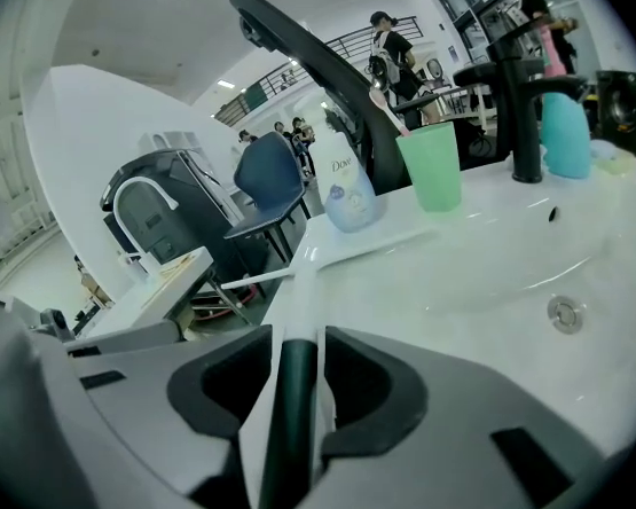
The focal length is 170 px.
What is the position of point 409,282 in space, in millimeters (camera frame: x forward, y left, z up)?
(136, -76, -23)

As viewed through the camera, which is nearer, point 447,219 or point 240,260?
point 447,219

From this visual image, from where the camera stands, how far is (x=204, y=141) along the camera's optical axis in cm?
223.4

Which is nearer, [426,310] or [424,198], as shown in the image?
[426,310]

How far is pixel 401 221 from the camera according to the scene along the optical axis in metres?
0.198

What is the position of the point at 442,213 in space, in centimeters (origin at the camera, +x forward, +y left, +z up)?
(17.7, -14.5, 4.5)

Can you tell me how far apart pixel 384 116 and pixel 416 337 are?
0.344 m

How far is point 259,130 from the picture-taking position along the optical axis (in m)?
4.399

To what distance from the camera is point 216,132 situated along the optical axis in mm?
2600

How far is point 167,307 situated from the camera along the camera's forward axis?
0.322 metres

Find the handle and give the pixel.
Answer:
(298,312)

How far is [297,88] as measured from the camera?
3664mm

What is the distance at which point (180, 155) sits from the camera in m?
0.743

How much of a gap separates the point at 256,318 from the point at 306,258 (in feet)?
2.565

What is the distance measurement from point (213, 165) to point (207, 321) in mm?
2528

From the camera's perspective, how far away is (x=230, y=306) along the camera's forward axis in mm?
536

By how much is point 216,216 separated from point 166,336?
101.3 centimetres

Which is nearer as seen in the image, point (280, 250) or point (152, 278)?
point (152, 278)
